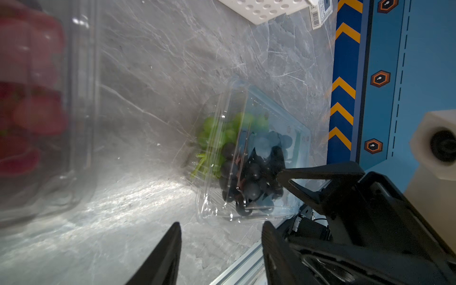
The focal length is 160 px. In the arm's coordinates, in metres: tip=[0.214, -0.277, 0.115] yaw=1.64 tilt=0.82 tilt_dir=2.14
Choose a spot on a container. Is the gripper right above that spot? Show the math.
Container: at (228, 159)
Spot straight below the gripper: (159, 184)
Gap right in the picture: about 0.056 m
Gap up in the picture: about 0.023 m
Picture right, in the arm's axes = (cos(yaw), sin(yaw)) = (cos(1.64), sin(1.64)) = (-0.069, 0.998)
Picture up, in the arm's axes = (-sin(yaw), cos(yaw)) = (-0.998, -0.069)
Move = gap right * picture right + gap up * picture up = 0.056 * (-0.069, 0.998) + 0.023 * (-0.998, -0.069) = (-0.027, 0.054) m
New position = tip + move = (0.214, -0.277) + (-0.027, 0.054) = (0.187, -0.223) m
Length of the move = sqrt((-0.027)^2 + 0.054^2) = 0.060 m
Lined up (within 0.02 m)? 0.060 >= 0.02, so no
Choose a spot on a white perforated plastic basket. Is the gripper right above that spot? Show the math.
White perforated plastic basket: at (258, 11)
Spot straight below the gripper: (159, 184)
Gap right in the picture: about 0.126 m
Gap up in the picture: about 0.193 m
Picture right, in the arm's axes = (cos(yaw), sin(yaw)) = (cos(1.64), sin(1.64)) = (-0.069, 0.998)
Picture up, in the arm's axes = (-sin(yaw), cos(yaw)) = (-0.998, -0.069)
Move = gap right * picture right + gap up * picture up = 0.126 * (-0.069, 0.998) + 0.193 * (-0.998, -0.069) = (-0.201, 0.112) m
New position = tip + move = (0.214, -0.277) + (-0.201, 0.112) = (0.013, -0.165) m
Length of the move = sqrt((-0.201)^2 + 0.112^2) = 0.230 m
Lined up (within 0.02 m)? 0.230 >= 0.02, so no
